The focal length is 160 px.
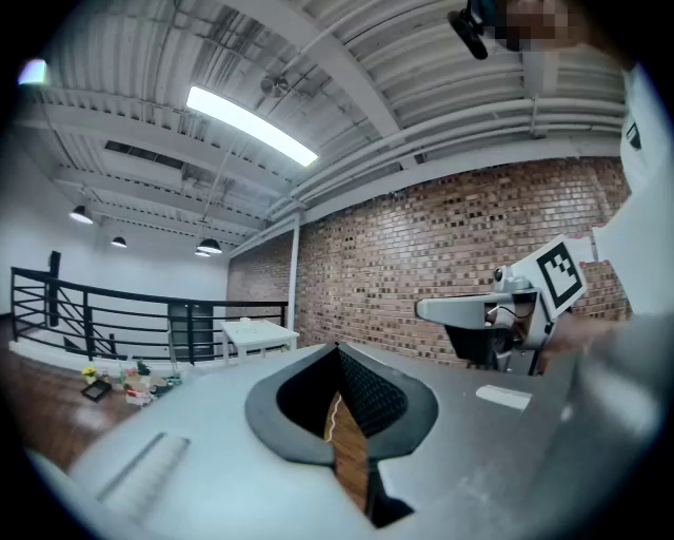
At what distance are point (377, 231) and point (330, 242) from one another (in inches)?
30.71

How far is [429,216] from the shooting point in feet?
4.755

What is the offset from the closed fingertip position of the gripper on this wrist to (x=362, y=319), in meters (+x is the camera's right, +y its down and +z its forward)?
(0.291, 0.555, 1.718)

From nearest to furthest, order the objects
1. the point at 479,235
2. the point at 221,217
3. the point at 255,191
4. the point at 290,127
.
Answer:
the point at 479,235
the point at 290,127
the point at 255,191
the point at 221,217

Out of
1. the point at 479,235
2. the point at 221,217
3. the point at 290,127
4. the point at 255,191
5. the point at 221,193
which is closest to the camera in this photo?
the point at 479,235

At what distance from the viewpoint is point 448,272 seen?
50.91 inches

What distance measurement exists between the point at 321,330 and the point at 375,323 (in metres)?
0.879

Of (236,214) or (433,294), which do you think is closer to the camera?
(433,294)

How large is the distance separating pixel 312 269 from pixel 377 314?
1.283 metres

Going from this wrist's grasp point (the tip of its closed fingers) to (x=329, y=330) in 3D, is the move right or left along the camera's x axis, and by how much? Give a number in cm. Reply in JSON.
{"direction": "left", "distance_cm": 12.7}

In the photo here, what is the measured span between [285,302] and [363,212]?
1933 mm

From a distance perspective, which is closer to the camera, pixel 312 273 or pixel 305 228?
pixel 312 273

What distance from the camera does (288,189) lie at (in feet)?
8.168

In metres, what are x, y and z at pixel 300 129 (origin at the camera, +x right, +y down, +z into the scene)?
(-0.434, -1.630, 1.498)

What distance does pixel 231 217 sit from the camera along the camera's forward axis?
3.396 meters

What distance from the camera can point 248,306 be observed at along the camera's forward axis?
217.6cm

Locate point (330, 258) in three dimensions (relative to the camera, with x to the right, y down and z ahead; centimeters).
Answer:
(-10.9, -13.1, 231.0)

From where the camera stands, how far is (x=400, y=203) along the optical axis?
167.7 centimetres

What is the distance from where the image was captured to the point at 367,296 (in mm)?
1832

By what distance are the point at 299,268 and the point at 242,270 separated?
3331 mm

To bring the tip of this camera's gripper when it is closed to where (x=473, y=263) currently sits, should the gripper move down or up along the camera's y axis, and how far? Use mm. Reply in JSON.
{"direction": "up", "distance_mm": 95}

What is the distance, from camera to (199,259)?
5472mm

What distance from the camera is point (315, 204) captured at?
274.4cm

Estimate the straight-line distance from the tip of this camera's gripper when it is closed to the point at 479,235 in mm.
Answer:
1635

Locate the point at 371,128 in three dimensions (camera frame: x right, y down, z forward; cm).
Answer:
(38.1, -158.9, 144.8)

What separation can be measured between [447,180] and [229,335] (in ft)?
8.448
